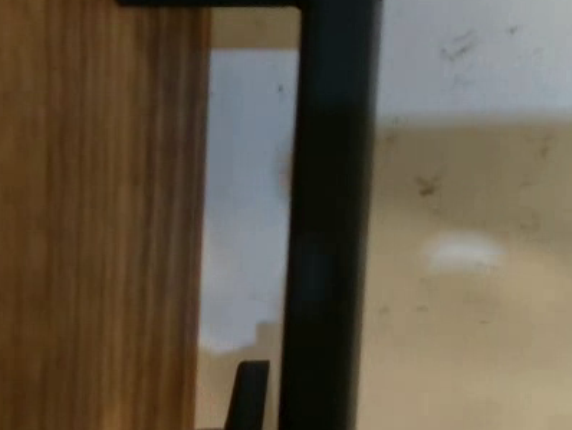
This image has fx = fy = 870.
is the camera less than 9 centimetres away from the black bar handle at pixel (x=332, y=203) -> no
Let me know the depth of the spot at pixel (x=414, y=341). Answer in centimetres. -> 23.8
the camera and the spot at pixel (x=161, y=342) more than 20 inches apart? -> no
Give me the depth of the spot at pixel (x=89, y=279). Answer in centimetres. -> 18.3
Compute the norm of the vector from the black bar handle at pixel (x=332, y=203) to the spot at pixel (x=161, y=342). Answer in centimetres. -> 7.9
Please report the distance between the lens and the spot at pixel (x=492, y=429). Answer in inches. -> 9.2
